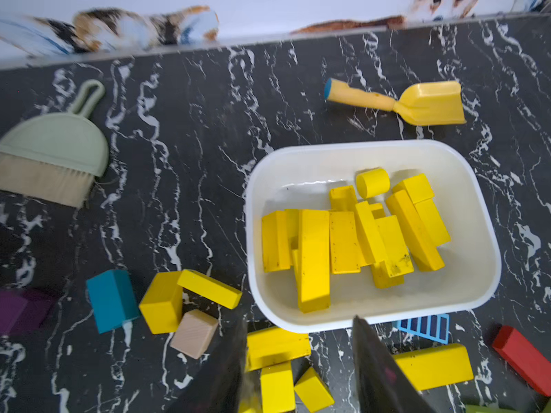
Query: check: width of the tan cube < 20 millimetres?
Result: no
Query: depth from camera for the yellow bar at (433, 367)
Measure in mm.
Result: 239 millimetres
Query: Measure longest side of the white plastic tub. Measure in mm.
Result: 240 millimetres
Query: depth of the white plastic tub
Measure in mm.
Result: 274 millimetres
